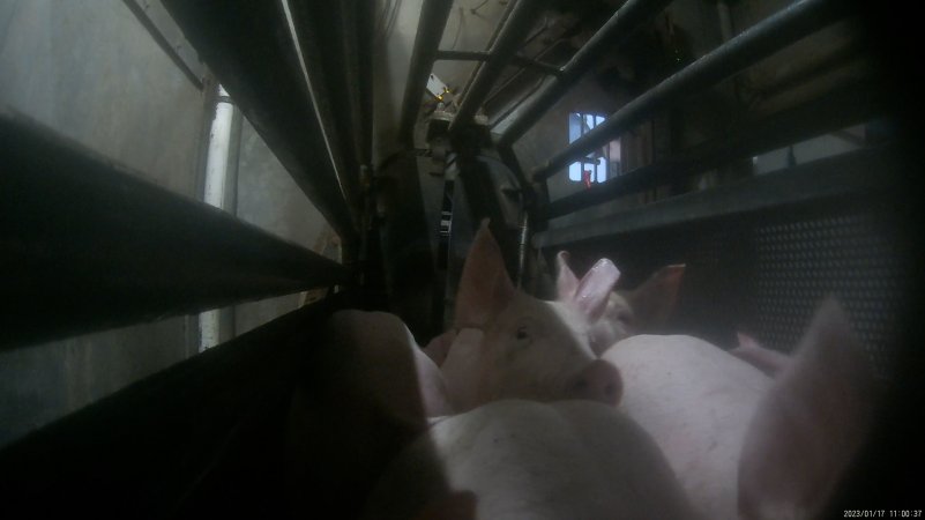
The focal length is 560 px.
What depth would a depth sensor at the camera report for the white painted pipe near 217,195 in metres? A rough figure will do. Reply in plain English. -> The white painted pipe near 217,195 sits about 1.7 m away.
